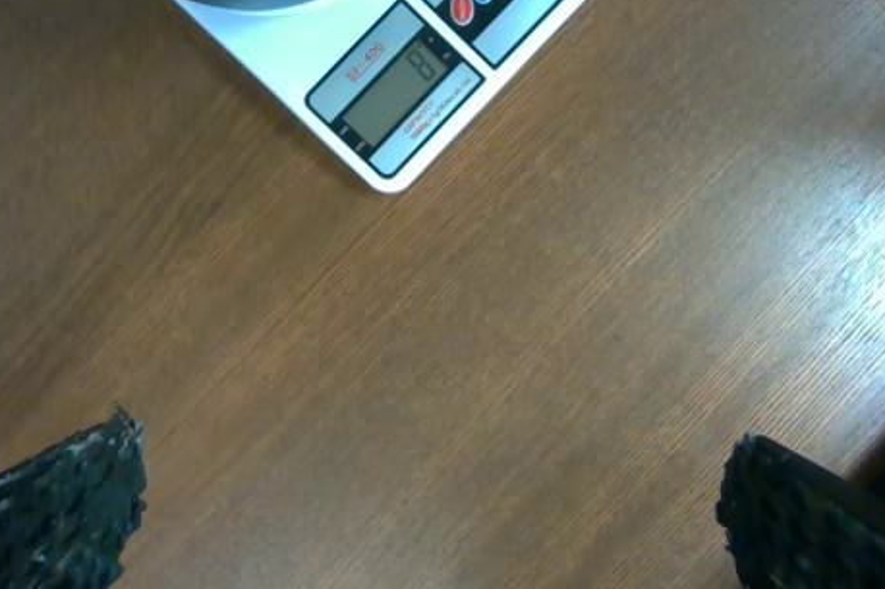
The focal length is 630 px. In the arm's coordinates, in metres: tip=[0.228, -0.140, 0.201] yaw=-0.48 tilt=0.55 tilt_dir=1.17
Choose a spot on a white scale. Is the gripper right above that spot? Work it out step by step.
White scale: at (389, 58)
Spot straight below the gripper: (461, 350)
Gap right in the picture: about -0.034 m
Gap up in the picture: about 0.138 m
Picture right, in the arm's axes = (cos(yaw), sin(yaw)) = (cos(-0.48), sin(-0.48)) = (0.887, -0.462)
Picture up, in the arm's axes = (-sin(yaw), cos(yaw)) = (0.462, 0.887)
Move = gap right * picture right + gap up * picture up = -0.034 * (0.887, -0.462) + 0.138 * (0.462, 0.887) = (0.034, 0.138) m
Target = tip + move = (0.228, -0.140) + (0.034, 0.138) = (0.262, -0.002) m
Length of the move = sqrt(0.034^2 + 0.138^2) = 0.142 m
Lined up (within 0.02 m)? 0.142 >= 0.02, so no
